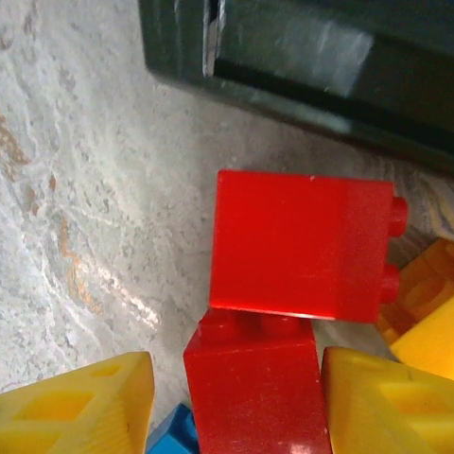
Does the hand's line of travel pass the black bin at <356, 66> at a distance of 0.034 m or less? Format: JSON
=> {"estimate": false}
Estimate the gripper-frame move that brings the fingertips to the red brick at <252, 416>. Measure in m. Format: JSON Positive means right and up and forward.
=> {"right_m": 0.003, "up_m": -0.003, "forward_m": -0.012}
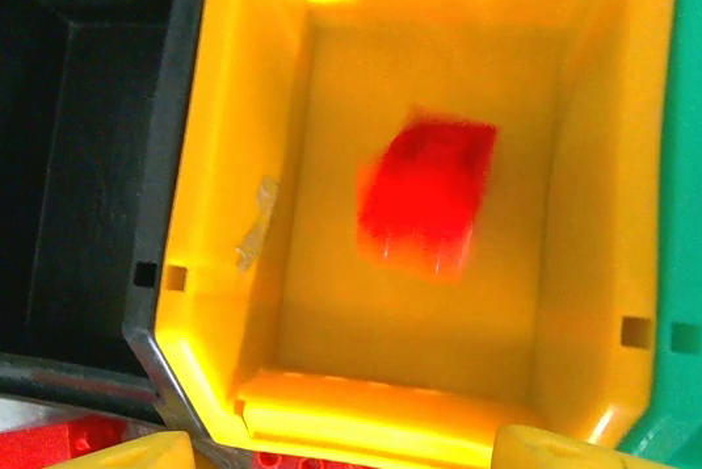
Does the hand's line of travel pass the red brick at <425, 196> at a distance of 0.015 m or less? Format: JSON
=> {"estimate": false}
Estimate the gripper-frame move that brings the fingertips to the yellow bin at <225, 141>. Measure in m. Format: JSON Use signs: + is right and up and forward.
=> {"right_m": -0.032, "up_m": 0.041, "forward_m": 0.074}
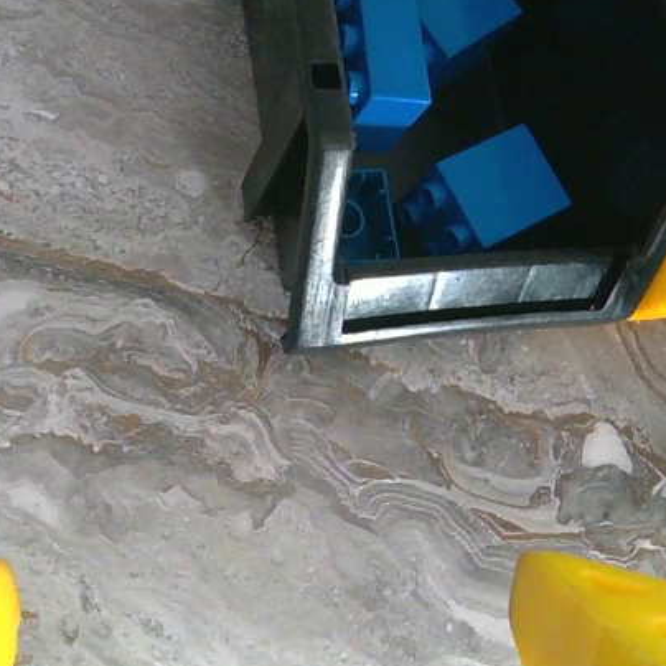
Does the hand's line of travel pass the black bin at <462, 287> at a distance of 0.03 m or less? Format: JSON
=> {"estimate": false}
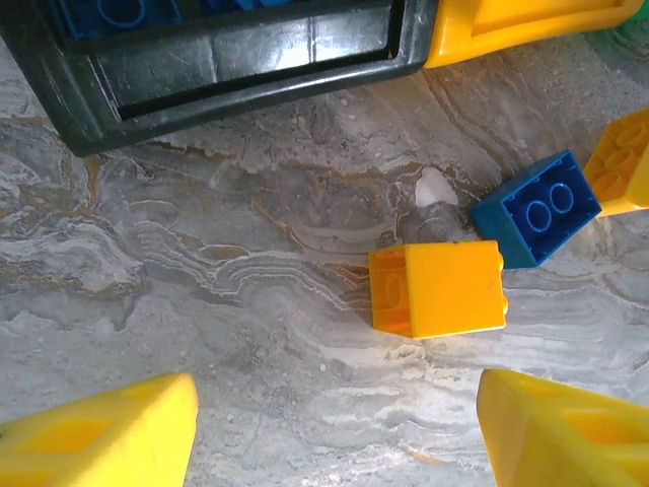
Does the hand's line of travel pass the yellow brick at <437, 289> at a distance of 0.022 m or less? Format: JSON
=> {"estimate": false}
